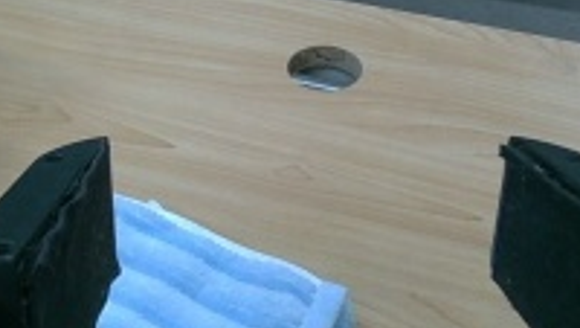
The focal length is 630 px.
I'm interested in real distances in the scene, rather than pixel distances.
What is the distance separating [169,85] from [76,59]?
0.075m

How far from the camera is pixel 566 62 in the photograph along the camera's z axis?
16.79 inches

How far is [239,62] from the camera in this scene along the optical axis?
425 mm

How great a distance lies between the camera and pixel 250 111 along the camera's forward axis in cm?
39.1

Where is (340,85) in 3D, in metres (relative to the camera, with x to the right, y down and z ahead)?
(0.032, -0.051, 0.408)

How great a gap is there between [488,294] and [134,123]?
0.724 feet

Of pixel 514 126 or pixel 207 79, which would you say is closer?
pixel 514 126

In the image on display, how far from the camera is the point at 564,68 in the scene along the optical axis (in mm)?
421

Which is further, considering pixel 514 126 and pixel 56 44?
pixel 56 44

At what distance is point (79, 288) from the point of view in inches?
3.19

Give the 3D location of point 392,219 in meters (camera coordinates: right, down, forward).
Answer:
(0.053, 0.028, 0.332)

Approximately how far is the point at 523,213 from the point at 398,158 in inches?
10.73

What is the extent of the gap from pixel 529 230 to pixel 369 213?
0.803 ft

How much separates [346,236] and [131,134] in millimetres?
144

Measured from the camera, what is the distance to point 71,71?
0.418 meters

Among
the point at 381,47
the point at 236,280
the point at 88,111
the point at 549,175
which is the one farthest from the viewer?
the point at 381,47

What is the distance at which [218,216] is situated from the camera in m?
0.332

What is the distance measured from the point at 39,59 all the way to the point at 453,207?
0.291m

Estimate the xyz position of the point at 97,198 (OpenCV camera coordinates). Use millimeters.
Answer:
(-28, 5, 89)

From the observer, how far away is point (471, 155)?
36.6 cm

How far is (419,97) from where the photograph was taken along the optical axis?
1.314 feet

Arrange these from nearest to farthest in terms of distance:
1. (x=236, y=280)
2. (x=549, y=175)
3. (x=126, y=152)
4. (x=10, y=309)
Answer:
(x=10, y=309) → (x=549, y=175) → (x=236, y=280) → (x=126, y=152)
